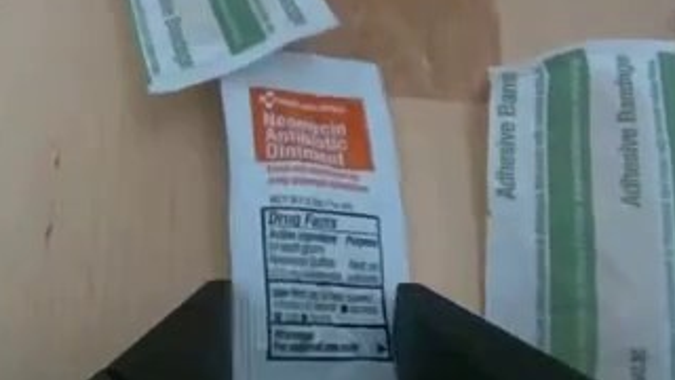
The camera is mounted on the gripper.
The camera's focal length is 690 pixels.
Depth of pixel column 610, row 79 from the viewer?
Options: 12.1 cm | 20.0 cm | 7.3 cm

12.1 cm

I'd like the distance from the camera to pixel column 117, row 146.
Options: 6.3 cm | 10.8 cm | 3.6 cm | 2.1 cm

10.8 cm

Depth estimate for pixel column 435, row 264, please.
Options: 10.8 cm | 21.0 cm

10.8 cm

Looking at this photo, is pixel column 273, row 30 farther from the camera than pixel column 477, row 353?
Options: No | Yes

Yes

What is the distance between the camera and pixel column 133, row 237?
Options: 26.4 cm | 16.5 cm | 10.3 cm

10.3 cm

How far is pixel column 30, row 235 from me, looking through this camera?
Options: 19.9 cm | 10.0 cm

10.0 cm

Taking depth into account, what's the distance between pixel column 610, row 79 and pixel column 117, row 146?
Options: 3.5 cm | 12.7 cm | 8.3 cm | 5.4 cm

8.3 cm

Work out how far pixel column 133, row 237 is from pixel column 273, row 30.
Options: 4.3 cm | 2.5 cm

4.3 cm

